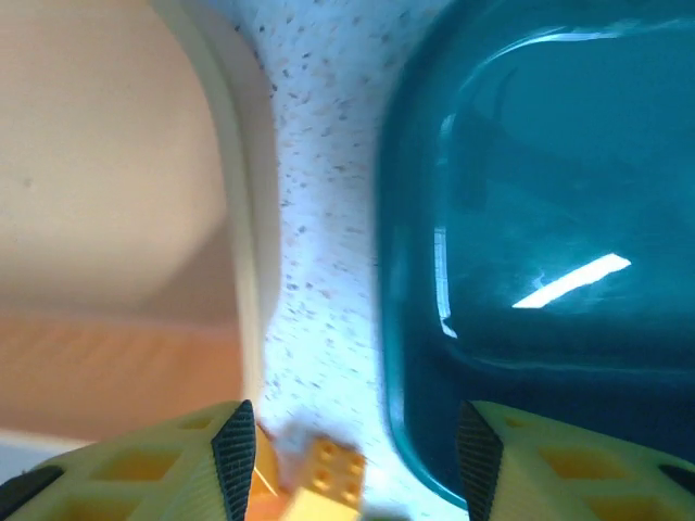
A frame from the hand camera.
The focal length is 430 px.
From the camera, how far is the teal tray seen at (543, 217)? A rough figure will do. Use a full sentence. -> In this image, the depth of the teal tray seen at (543, 217) is roughly 0.16 metres.
Which of the orange tray seen at (109, 217) or the orange lego seen at (337, 472) is the shorter distance from the camera? Use a full sentence. -> Looking at the orange tray seen at (109, 217) and the orange lego seen at (337, 472), the camera sits closer to the orange tray.
how far away is the surface at (333, 338) from the camera in this shot
A rough figure will do. Use a full sentence. -> Looking through the camera, the surface at (333, 338) is about 0.20 metres away.
